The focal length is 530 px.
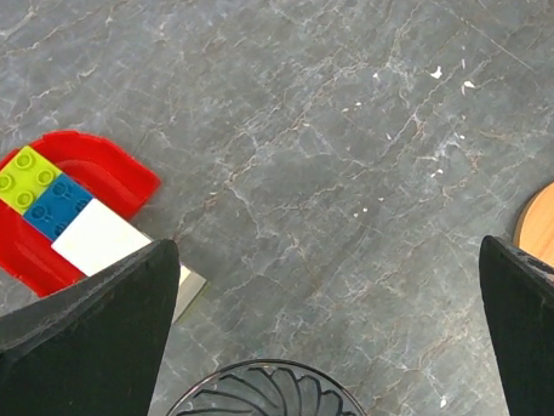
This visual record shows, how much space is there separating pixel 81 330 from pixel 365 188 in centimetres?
27.8

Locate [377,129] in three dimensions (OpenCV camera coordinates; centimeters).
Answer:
(7.2, -5.6, 36.5)

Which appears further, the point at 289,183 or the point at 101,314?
the point at 289,183

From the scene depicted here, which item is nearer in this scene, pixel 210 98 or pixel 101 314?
pixel 101 314

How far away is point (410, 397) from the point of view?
0.33 m

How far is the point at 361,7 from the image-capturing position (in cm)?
38.6

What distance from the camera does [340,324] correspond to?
336mm

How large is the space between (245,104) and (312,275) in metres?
0.13

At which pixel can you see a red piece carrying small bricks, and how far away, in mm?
(11, 239), 328 mm

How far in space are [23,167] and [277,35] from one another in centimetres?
19.0

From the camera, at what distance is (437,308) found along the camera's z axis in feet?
1.11

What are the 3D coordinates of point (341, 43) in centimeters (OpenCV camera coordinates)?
(4.8, -12.2, 38.0)

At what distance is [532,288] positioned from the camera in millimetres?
104

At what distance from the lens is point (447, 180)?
356mm

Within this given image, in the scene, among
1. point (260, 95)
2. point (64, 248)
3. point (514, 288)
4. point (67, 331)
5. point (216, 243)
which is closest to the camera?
point (67, 331)

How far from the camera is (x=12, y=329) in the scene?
91mm

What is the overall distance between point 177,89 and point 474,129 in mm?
213

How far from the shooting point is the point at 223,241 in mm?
349
